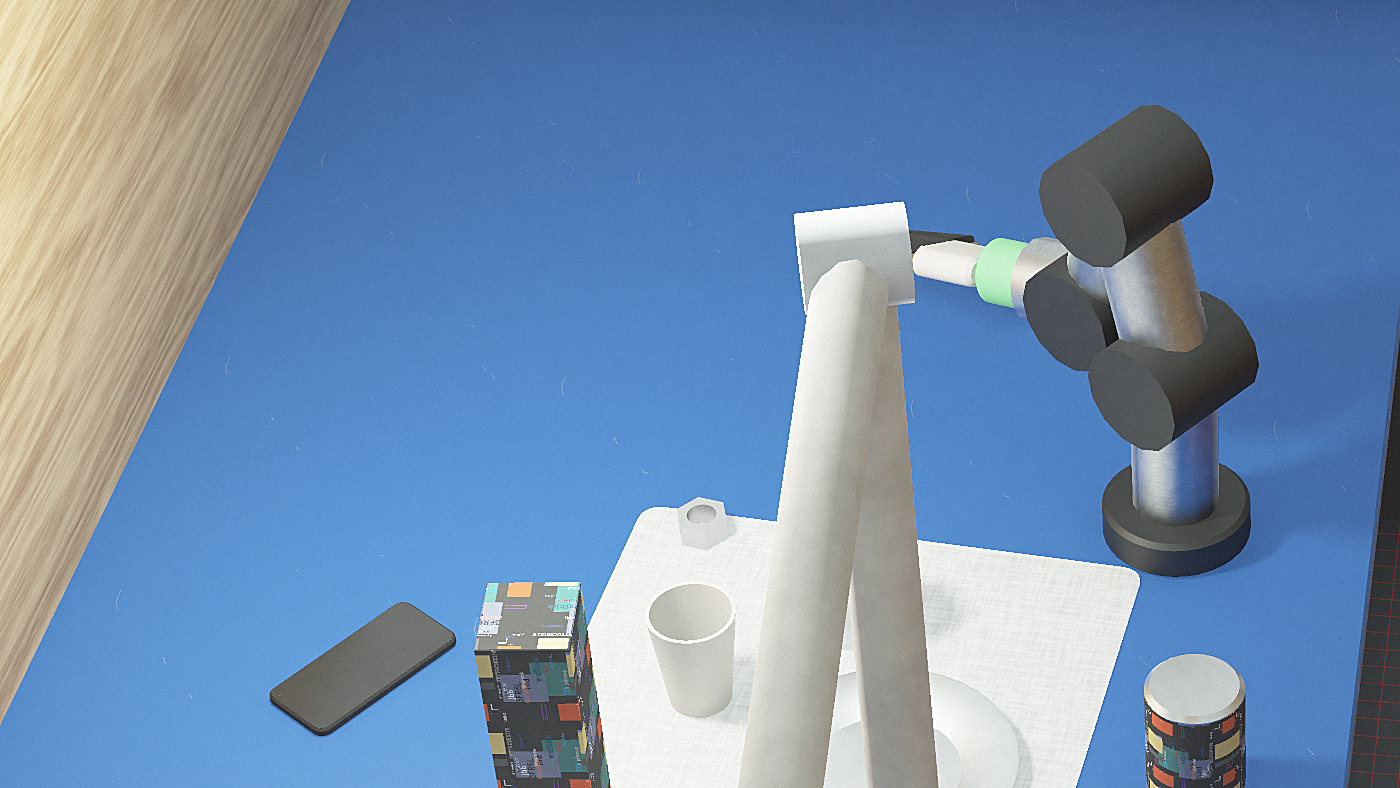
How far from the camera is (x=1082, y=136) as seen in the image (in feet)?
11.864

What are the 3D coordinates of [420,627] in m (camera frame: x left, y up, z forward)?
(0.225, -0.188, 3.168)

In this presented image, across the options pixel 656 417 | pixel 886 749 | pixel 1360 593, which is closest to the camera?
pixel 886 749

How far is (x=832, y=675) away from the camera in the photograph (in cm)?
217.8

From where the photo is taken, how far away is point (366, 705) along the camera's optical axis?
3.108 metres

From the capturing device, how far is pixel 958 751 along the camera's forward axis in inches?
118.40

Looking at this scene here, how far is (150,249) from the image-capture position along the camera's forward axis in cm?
340.1

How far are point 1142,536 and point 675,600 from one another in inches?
14.99

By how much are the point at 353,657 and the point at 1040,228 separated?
775 millimetres

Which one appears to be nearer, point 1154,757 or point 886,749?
point 886,749

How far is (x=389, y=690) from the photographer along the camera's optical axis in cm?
312.1

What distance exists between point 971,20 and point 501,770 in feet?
3.814

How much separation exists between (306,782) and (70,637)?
279 mm

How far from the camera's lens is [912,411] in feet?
10.938

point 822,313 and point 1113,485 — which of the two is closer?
point 822,313

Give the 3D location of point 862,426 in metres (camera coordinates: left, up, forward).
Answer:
(-0.094, -0.019, 2.272)

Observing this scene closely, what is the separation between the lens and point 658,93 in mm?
3732
